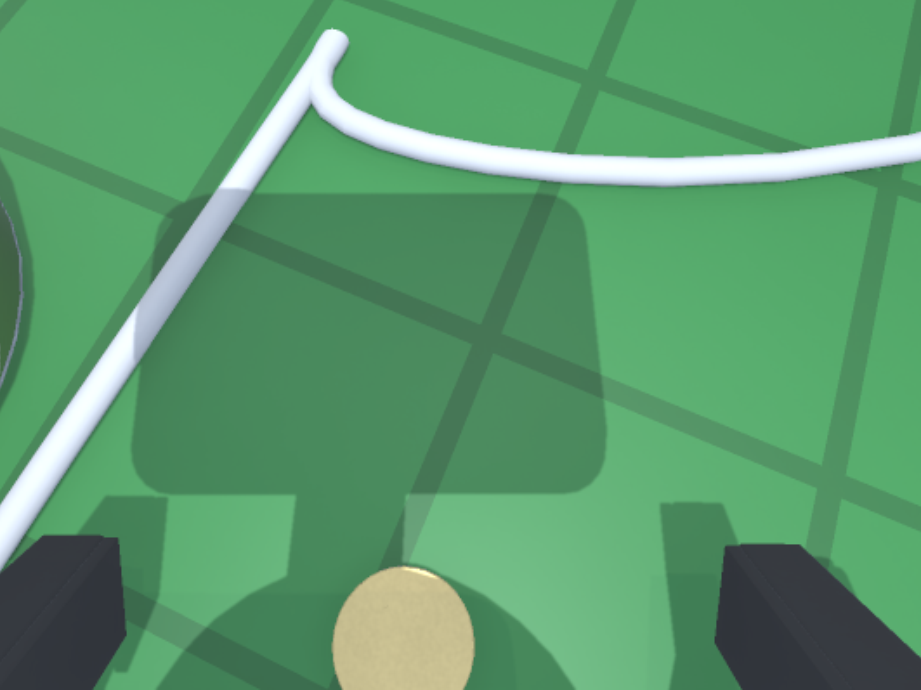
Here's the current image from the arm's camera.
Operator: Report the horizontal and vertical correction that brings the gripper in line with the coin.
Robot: left by 0.3 centimeters, down by 1.4 centimeters
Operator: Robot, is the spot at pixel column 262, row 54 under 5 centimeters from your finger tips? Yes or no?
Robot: no
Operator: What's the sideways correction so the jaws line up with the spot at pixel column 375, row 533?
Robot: left by 0.7 centimeters
